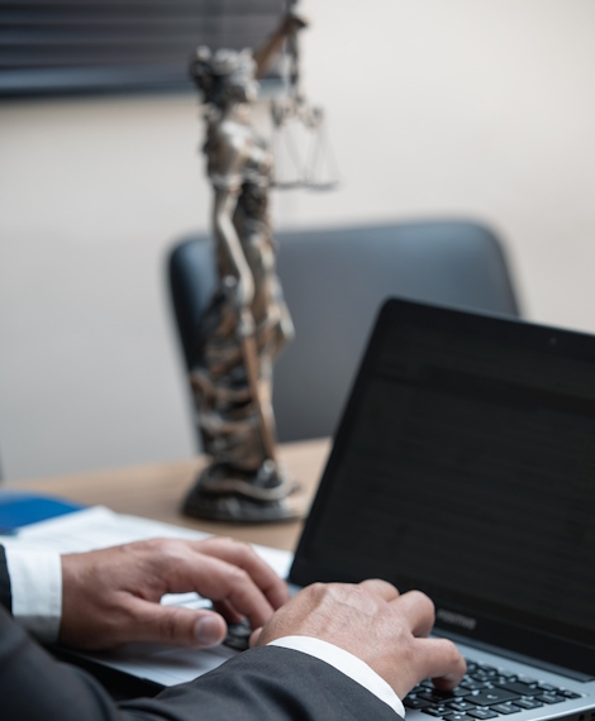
The span of the laptop key at (491, 696) along its longest direction is 29 mm.
Along the camera's viewing axis, the laptop key at (491, 696) is 1078 mm out.
Of the lady justice statue at (241, 300) and the laptop keyboard at (485, 695), the camera is farther from the lady justice statue.
